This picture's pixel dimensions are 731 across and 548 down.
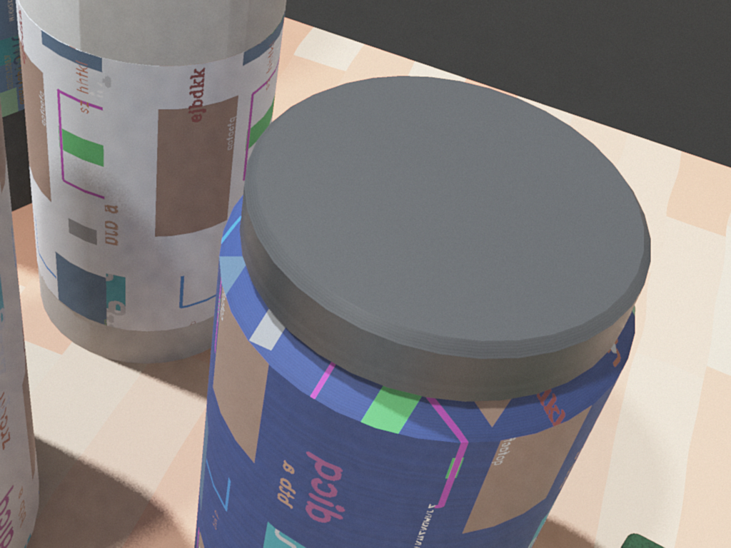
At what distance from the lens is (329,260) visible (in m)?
0.177

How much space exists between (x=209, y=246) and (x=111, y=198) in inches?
1.29

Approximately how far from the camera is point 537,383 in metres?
0.179

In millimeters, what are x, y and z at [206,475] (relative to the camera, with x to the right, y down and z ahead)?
(-35, 45, 238)

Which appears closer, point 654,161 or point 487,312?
point 487,312

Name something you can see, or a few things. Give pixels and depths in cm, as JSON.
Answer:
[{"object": "jar", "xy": [413, 320], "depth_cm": 17.0}]

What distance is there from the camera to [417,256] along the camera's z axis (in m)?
0.181

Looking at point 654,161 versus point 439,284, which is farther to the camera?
point 654,161

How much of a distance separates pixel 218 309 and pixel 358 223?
0.036 metres

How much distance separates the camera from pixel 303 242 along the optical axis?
179 millimetres

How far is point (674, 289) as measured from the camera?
387mm

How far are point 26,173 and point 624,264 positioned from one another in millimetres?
232

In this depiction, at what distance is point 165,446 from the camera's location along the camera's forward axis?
306 millimetres

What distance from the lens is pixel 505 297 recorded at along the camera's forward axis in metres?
0.177

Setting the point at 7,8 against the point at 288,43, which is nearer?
the point at 7,8

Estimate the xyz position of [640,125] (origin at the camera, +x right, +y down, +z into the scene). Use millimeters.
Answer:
(456, -247, 1784)

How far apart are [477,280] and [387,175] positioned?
0.093 feet

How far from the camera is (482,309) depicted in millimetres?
175
